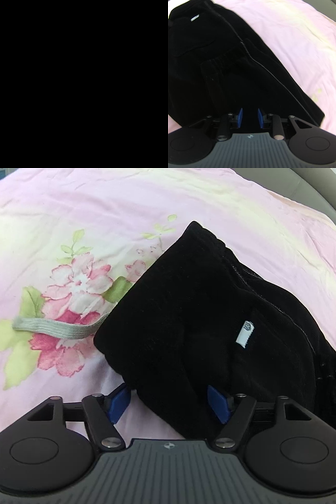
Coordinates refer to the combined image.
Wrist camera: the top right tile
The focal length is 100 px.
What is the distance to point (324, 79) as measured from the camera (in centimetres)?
27.0

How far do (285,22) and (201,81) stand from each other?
0.384m

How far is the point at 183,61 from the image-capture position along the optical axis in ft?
0.555

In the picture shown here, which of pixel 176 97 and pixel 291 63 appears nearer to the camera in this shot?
pixel 176 97

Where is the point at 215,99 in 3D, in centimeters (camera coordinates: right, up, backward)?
(-6.5, -2.7, -16.6)

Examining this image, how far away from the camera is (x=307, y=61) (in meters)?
0.276

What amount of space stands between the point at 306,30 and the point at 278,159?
0.476 meters

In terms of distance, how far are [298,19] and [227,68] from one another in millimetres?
443

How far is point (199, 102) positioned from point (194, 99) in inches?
0.41

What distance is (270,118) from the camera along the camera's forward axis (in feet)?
0.320

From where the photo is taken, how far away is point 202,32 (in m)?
0.186

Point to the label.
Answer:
[194, 18]

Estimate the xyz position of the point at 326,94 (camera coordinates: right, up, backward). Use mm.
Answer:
(252, -33, -254)

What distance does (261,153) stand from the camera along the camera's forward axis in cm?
4.3

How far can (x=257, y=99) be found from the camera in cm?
17.6

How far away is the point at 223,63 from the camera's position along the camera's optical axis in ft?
0.609

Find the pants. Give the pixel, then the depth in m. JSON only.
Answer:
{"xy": [213, 58], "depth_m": 0.185}

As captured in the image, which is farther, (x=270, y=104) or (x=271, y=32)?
(x=271, y=32)

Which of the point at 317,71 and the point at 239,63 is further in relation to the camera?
the point at 317,71

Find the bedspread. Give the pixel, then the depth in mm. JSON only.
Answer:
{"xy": [303, 38], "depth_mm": 313}
